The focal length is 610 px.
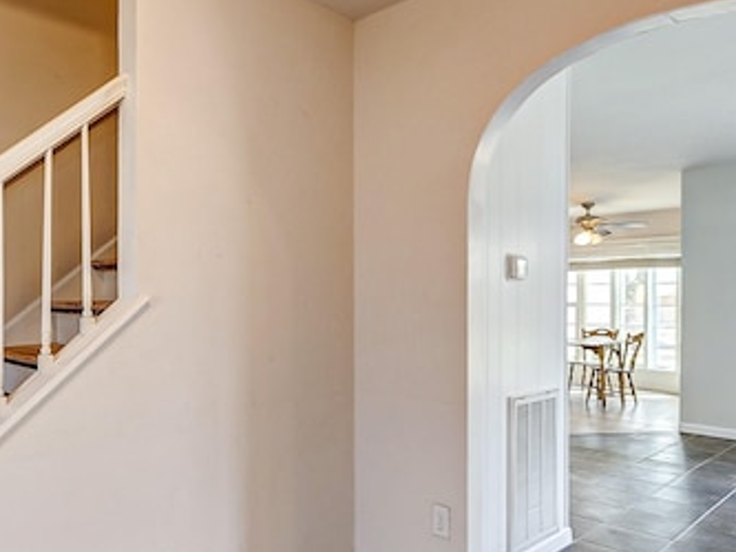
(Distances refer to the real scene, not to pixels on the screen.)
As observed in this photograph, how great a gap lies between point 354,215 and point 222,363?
0.90 meters

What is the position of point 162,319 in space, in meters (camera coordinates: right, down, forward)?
(-0.68, 0.14, 1.95)

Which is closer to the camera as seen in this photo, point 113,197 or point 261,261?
point 261,261

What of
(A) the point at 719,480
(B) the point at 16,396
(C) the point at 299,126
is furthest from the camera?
(A) the point at 719,480

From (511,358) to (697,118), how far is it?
8.60 ft

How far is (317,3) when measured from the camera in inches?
99.1

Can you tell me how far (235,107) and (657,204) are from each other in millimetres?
6546

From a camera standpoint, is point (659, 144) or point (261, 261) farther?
point (659, 144)

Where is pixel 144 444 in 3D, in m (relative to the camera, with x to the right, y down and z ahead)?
(-0.72, 0.54, 1.88)

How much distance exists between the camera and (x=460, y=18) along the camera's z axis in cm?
234

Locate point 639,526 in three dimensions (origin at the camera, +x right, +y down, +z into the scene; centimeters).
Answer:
(141, 132, 328)

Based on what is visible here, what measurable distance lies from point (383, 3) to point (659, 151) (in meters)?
3.38

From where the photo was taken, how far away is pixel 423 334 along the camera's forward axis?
94.0 inches

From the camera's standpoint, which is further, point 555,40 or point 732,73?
point 732,73

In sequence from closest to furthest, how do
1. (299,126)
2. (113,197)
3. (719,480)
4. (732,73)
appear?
(299,126), (113,197), (732,73), (719,480)

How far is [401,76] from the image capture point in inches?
99.2

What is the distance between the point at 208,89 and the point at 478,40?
0.98 meters

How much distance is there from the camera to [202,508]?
2028mm

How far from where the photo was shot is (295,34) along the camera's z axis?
2.44m

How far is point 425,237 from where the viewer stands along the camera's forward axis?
2.40m

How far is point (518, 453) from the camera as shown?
2.62 meters

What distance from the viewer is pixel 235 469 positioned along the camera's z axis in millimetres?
2142

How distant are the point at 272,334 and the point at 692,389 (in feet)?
15.5
